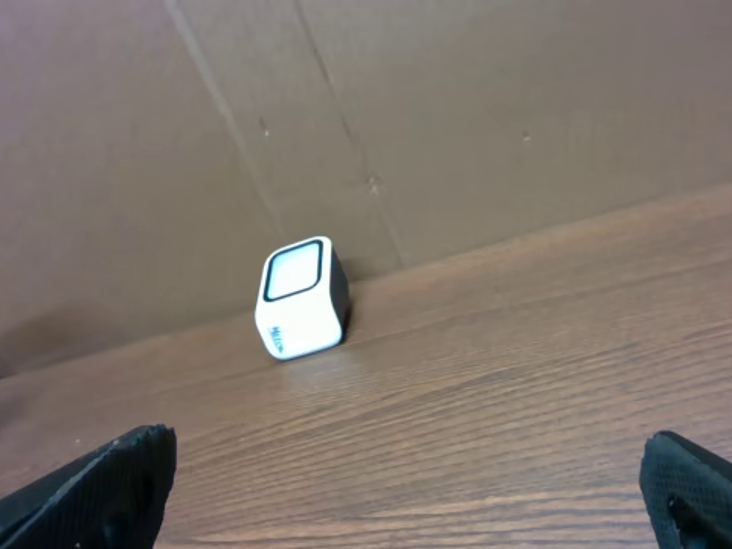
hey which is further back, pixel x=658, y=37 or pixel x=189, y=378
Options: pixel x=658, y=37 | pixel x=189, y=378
pixel x=189, y=378
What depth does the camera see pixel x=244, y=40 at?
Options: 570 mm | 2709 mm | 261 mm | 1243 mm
570 mm
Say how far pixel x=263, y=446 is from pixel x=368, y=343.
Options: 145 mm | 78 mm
145 mm
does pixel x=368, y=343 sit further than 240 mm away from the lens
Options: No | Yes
Yes
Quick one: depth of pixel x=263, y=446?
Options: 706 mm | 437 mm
437 mm
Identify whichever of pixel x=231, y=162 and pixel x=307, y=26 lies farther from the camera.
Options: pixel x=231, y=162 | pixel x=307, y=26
pixel x=231, y=162
